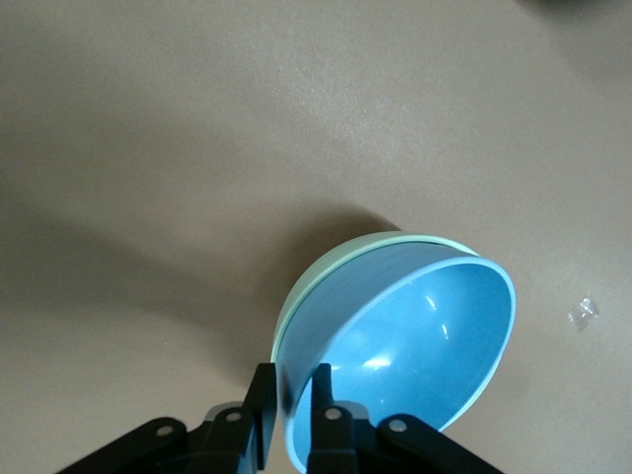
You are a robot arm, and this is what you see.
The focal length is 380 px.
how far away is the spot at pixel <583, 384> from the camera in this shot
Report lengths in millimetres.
Roughly 342 mm.
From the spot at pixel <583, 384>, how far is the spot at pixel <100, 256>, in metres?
That's roughly 0.400 m.
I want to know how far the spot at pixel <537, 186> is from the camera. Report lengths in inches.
It's about 10.1 in away.
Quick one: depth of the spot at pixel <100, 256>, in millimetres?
It's 201 mm away.
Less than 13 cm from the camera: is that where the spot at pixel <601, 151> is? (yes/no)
No.
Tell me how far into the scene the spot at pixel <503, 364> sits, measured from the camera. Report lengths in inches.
The depth is 12.1 in.
